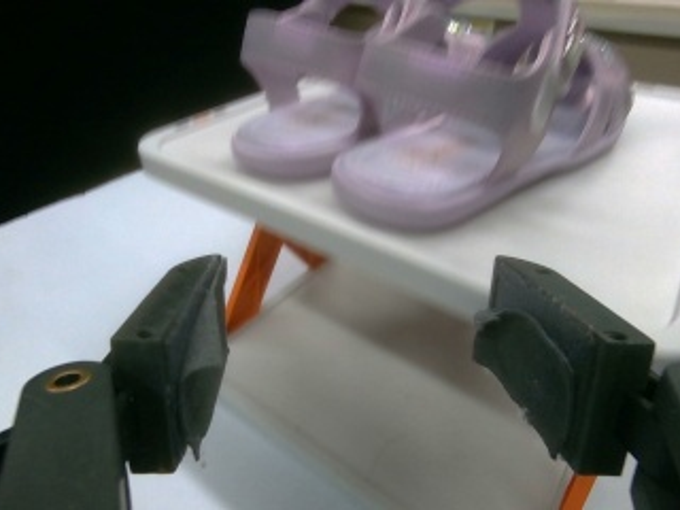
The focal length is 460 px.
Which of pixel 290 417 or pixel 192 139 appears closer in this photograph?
pixel 192 139

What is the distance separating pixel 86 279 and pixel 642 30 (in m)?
1.440

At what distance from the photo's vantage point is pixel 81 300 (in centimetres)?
38.6

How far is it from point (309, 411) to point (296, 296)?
11.1cm

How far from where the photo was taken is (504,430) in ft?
0.935

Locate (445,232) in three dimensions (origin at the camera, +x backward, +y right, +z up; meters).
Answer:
(-0.170, 0.038, 0.008)

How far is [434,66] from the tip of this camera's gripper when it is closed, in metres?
0.094

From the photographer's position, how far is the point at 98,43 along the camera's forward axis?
39.52 inches

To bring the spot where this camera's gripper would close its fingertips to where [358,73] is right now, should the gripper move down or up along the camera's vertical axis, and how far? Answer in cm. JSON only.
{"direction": "up", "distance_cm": 7.6}

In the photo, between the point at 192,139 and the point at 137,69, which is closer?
the point at 192,139

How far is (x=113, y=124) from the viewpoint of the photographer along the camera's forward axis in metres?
1.098

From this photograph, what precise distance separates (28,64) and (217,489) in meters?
0.994

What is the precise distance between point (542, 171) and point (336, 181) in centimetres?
9.2

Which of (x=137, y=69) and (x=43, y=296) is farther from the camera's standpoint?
(x=137, y=69)

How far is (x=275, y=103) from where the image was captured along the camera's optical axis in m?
0.223

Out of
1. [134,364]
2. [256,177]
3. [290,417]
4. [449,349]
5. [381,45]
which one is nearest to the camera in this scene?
[134,364]

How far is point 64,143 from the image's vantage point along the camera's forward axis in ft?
3.309

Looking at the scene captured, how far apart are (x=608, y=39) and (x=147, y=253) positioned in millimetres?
1393

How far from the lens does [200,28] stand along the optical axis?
4.010ft

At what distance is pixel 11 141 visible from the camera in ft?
2.980

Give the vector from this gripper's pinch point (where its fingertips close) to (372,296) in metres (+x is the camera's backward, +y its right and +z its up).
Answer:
(-0.272, 0.024, -0.028)

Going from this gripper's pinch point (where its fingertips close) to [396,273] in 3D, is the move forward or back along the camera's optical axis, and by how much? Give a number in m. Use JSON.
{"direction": "forward", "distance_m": 0.045}

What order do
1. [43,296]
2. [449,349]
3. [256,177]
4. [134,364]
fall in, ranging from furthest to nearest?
[43,296] → [449,349] → [256,177] → [134,364]

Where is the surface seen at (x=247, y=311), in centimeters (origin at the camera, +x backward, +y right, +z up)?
(-35.0, -7.1, -4.3)

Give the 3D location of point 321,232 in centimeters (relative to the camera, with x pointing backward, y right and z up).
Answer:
(-16.9, -0.7, 0.8)

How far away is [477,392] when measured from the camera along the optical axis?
12.13 inches

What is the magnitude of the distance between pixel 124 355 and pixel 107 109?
1.191m
